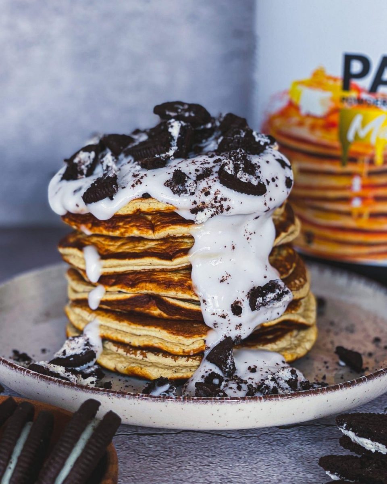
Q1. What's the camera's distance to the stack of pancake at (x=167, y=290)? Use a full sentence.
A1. From the lens, the stack of pancake at (x=167, y=290) is about 44.1 centimeters away.

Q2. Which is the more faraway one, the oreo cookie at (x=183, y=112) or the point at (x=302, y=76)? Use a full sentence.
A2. Seen from the camera, of the oreo cookie at (x=183, y=112) and the point at (x=302, y=76) the further one is the point at (x=302, y=76).

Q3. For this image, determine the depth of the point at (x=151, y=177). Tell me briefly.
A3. The depth of the point at (x=151, y=177) is 43.8 centimeters.

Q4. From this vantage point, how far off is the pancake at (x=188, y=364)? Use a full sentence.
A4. The pancake at (x=188, y=364) lies at roughly 44.5 centimeters from the camera.

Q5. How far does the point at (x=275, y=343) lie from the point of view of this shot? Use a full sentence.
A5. From where the picture was taken, the point at (x=275, y=343) is about 46.4 centimeters away.

